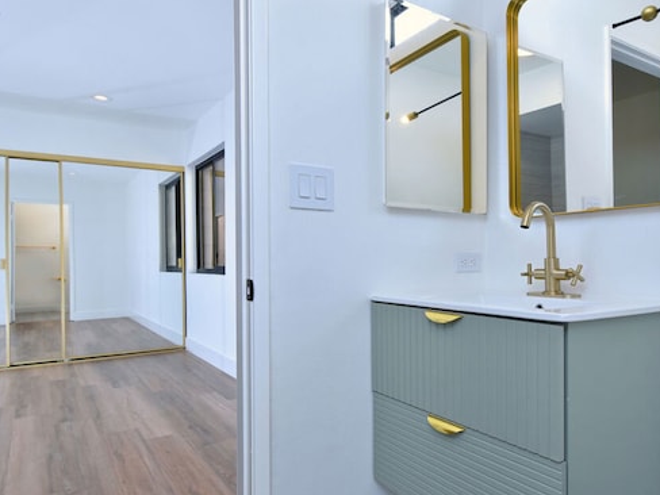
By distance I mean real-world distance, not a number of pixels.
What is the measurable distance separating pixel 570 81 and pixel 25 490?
2650 millimetres

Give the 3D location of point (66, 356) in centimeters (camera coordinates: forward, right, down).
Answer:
(451, -247, 103)

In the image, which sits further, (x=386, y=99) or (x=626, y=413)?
(x=386, y=99)

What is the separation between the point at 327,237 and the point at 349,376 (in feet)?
1.44

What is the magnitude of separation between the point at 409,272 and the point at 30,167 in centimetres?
424

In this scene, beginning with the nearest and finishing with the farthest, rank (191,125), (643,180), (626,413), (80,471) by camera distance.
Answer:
(626,413), (643,180), (80,471), (191,125)

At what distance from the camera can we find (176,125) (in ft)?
15.6

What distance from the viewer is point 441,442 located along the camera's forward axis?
1208 mm

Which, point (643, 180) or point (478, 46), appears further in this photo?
point (478, 46)

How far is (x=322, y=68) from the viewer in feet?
4.54

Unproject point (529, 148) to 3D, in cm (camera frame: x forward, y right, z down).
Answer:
(155, 71, -35)

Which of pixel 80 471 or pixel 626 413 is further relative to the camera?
pixel 80 471

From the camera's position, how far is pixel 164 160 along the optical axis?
193 inches

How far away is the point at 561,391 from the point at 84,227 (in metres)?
4.77

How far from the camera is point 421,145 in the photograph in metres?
1.57

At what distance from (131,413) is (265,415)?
204 centimetres

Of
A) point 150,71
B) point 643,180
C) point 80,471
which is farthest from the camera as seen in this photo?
point 150,71

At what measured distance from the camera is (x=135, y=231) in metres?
4.88

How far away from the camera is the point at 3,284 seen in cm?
440

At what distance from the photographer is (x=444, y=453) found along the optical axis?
1.20 meters

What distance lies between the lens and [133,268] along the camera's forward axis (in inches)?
194

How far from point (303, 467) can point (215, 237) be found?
10.6ft

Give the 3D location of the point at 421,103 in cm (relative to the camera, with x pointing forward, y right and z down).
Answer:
(157, 32, -51)
